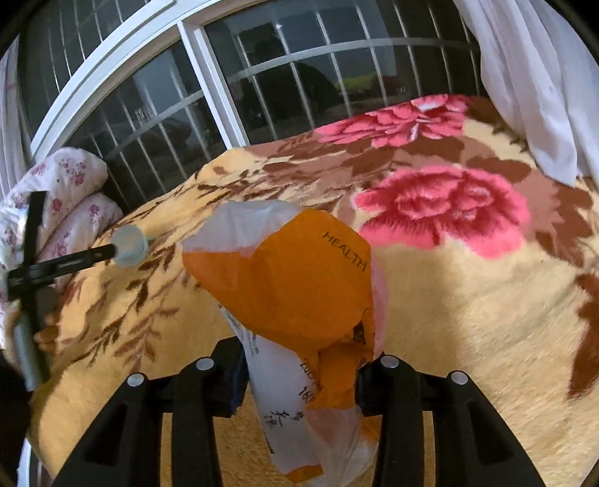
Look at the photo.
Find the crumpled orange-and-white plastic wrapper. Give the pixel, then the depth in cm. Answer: column 296, row 294, 7.1 cm
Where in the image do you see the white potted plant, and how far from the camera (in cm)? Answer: No white potted plant visible
